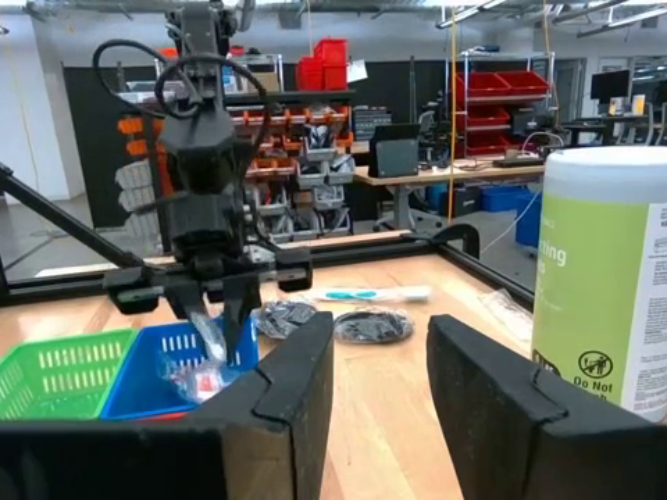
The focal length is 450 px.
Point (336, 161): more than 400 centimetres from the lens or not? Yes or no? No
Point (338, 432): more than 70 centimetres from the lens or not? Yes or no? No
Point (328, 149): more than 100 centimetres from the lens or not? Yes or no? Yes
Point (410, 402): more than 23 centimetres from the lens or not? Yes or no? Yes
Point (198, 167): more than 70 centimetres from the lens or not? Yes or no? No
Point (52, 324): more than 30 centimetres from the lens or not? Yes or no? Yes
